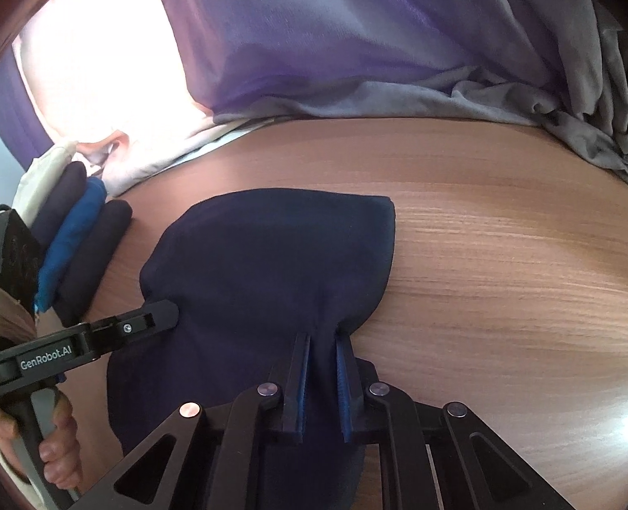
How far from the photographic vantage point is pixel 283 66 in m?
0.271

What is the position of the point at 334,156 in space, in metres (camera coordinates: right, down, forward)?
(0.020, -0.102, 0.253)

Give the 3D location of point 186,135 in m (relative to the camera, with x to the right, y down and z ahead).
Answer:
(-0.229, -0.217, 0.389)

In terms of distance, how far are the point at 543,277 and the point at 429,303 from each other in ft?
0.281

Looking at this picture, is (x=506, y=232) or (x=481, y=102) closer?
(x=506, y=232)

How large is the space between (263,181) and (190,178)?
0.488ft

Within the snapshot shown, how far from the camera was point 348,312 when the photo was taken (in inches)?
4.54

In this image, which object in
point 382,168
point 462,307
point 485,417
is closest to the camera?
point 485,417

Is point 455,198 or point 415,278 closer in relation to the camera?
point 415,278

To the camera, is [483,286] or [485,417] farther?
[483,286]

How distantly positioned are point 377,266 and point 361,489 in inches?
4.58

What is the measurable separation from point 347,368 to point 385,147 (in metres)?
0.230

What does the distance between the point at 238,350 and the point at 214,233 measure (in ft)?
0.259

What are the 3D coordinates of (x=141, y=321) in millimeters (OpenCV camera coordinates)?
(-93, 34, 113)

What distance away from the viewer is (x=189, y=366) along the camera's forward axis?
0.123 metres

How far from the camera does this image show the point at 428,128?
0.249 m

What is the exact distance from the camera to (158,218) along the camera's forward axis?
0.964ft

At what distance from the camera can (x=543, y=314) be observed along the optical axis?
0.105m

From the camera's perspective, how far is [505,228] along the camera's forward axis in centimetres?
14.8

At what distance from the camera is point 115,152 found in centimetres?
44.5

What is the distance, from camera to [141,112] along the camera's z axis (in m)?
0.347

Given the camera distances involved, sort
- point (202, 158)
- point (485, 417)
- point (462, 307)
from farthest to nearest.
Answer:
point (202, 158)
point (462, 307)
point (485, 417)

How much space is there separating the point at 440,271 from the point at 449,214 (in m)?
0.051
